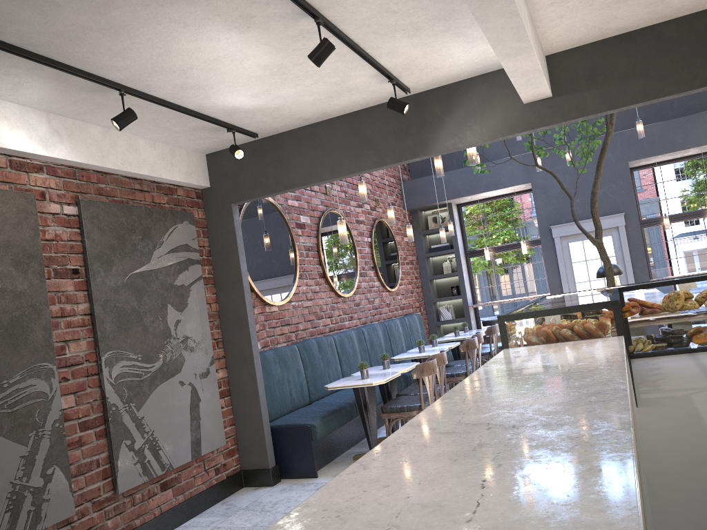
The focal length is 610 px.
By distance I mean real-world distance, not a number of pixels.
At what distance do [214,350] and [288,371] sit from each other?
0.97 metres

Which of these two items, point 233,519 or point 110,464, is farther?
point 233,519

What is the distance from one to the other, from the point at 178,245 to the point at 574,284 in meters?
7.00

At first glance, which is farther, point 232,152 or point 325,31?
point 232,152

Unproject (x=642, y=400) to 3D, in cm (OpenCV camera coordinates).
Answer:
(125, 56, 264)

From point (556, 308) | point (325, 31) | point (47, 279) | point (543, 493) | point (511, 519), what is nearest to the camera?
point (511, 519)

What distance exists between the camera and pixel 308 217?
7.52 meters

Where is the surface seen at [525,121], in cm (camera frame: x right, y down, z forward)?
(125, -108, 445)

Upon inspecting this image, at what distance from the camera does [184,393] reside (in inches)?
192

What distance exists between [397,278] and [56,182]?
6.58 metres

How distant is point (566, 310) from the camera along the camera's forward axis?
8.66 ft

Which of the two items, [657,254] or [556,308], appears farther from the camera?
[657,254]

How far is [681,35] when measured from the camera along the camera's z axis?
13.3ft

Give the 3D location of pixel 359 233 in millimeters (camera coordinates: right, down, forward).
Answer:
(85, -542, 8913)

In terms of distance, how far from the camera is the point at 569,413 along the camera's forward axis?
4.28ft

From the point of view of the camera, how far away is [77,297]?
4.12m

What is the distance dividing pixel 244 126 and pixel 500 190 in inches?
260

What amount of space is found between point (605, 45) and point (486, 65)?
31.9 inches

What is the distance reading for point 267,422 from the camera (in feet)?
17.7

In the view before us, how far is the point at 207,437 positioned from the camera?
503 centimetres

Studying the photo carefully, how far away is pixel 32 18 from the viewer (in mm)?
2863

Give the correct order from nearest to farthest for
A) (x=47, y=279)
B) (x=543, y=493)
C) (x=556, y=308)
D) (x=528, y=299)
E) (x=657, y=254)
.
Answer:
(x=543, y=493)
(x=556, y=308)
(x=47, y=279)
(x=657, y=254)
(x=528, y=299)

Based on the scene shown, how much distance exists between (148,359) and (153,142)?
174cm
